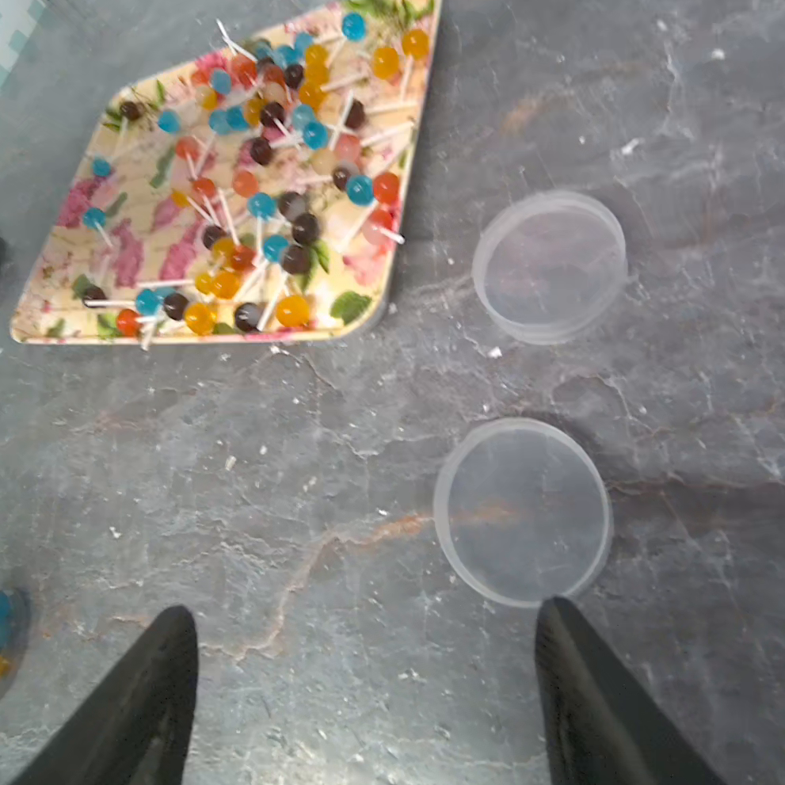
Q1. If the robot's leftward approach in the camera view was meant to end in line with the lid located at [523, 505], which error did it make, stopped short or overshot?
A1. Overshot.

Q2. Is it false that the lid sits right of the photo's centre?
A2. No.

